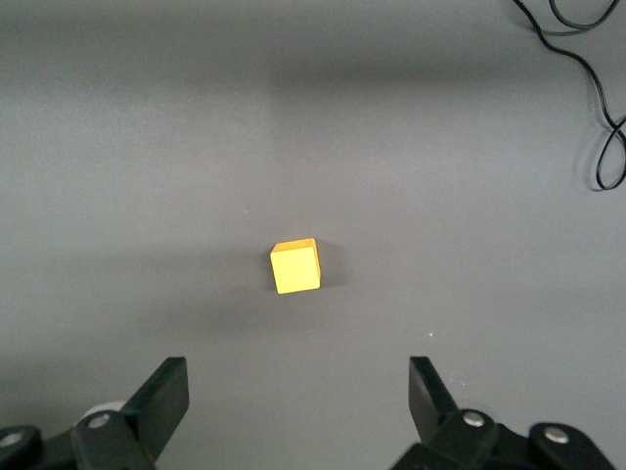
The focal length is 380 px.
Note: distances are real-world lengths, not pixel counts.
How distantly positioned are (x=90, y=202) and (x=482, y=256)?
502mm

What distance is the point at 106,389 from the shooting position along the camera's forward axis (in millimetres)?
527

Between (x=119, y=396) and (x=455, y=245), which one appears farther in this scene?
(x=119, y=396)

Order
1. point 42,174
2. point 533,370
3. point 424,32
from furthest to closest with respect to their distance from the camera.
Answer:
point 533,370, point 42,174, point 424,32

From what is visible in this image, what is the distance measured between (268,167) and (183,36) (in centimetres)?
17.9

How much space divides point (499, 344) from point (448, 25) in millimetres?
402

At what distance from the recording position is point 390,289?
1.609 feet

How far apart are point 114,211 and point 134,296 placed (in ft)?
0.376

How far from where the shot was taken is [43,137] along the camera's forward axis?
1.514 feet

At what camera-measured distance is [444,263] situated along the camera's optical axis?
482 mm

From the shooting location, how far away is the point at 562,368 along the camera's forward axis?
1.665 feet

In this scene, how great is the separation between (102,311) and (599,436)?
0.707 m

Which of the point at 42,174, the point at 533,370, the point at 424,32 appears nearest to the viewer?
the point at 424,32

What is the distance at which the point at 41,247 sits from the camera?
48.9 cm

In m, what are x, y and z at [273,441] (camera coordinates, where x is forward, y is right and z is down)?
(0.539, -0.060, 0.293)

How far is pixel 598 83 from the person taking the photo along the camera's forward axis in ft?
1.426

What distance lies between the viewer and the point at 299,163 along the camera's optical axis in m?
0.461

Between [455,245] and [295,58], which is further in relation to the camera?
[455,245]

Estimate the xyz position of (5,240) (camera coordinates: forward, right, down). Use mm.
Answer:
(488, -404, 5)

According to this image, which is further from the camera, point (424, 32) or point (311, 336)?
point (311, 336)

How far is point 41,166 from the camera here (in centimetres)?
46.9

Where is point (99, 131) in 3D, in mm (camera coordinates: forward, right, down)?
(459, -264, -128)

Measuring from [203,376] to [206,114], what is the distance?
0.348 metres
